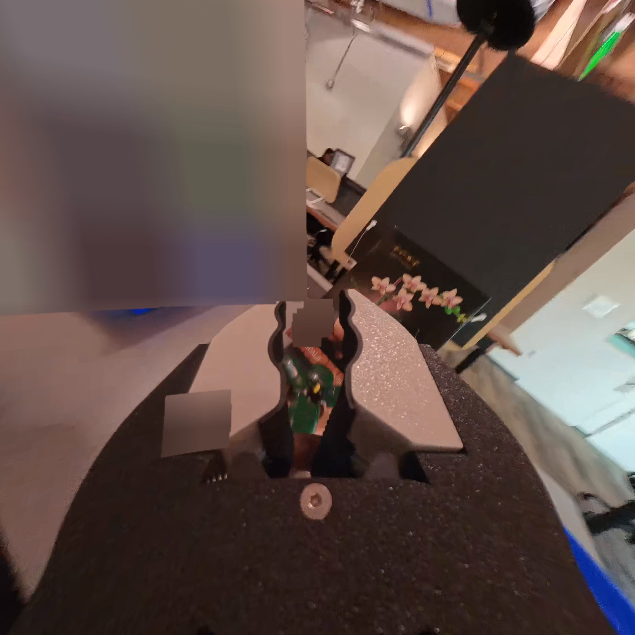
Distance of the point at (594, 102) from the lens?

41.3 cm

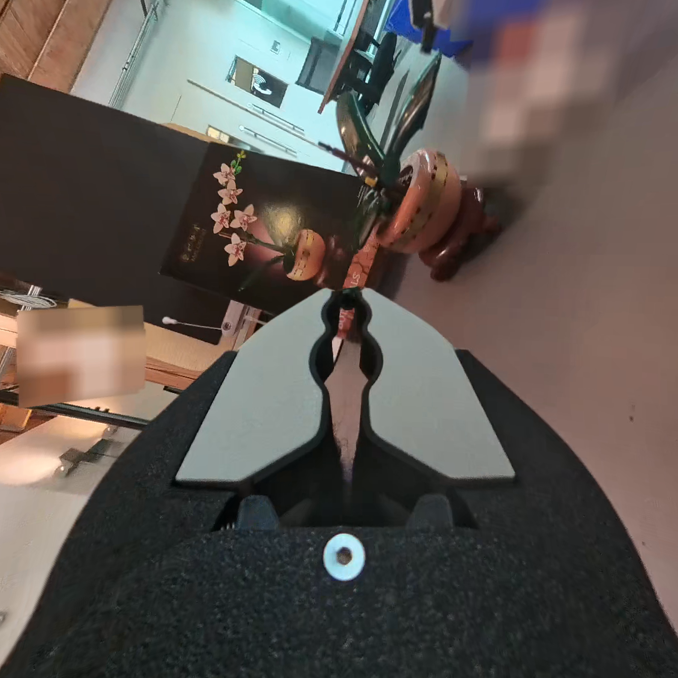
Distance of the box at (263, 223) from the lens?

41.9 cm

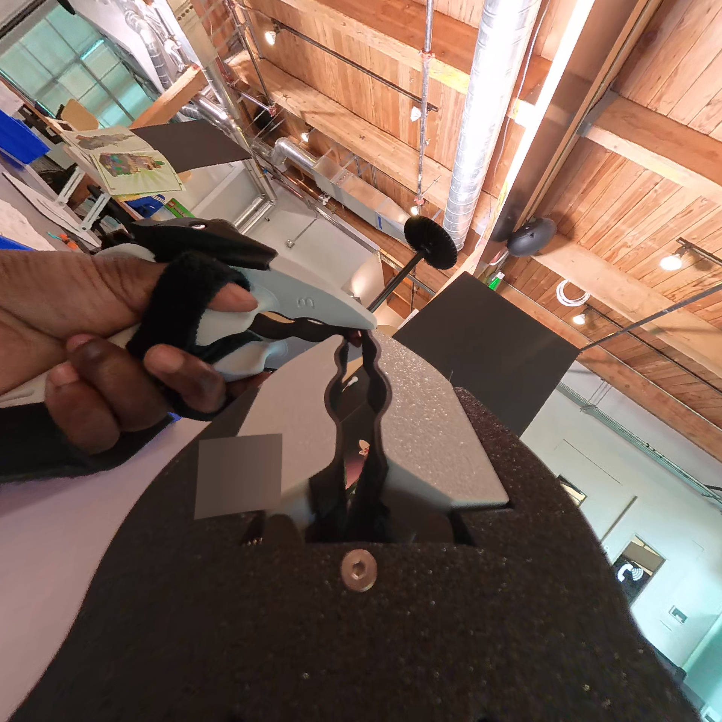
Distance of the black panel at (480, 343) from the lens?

58.7 cm

